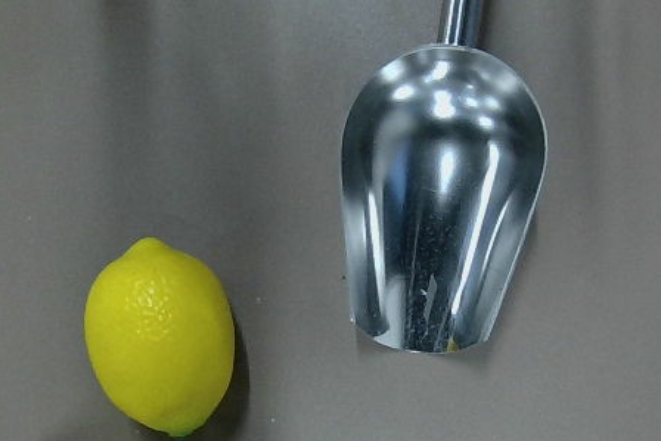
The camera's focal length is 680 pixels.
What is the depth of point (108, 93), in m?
0.357
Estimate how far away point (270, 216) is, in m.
0.361
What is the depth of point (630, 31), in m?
0.362
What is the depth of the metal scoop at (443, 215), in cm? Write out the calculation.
Real span ~ 17.0 cm
Opposite edges: (443, 2), (443, 351)
Span in the image = 351 - 2 = 349 px
Distance from the camera = focal length * real span / span in the image = 680 * 17.0 / 349 = 33.1 cm
